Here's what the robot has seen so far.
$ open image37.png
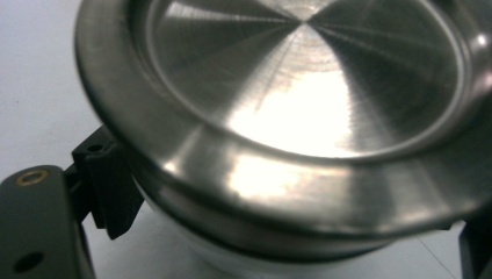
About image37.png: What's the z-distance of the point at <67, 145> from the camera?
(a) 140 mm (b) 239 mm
(a) 140 mm
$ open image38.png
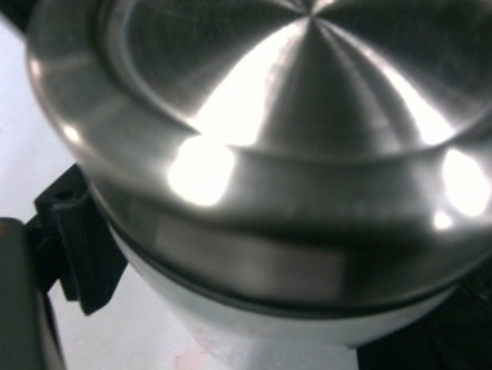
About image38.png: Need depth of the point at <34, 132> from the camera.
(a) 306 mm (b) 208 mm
(a) 306 mm
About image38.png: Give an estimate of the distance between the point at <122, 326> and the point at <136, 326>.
9 mm
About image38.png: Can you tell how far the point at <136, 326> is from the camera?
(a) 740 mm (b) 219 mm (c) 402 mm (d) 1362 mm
(b) 219 mm
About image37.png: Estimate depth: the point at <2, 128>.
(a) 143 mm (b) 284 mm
(a) 143 mm
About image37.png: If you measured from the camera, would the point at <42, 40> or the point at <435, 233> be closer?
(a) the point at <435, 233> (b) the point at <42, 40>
(a) the point at <435, 233>
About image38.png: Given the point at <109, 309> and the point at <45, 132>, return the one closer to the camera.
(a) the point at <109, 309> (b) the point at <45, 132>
(a) the point at <109, 309>
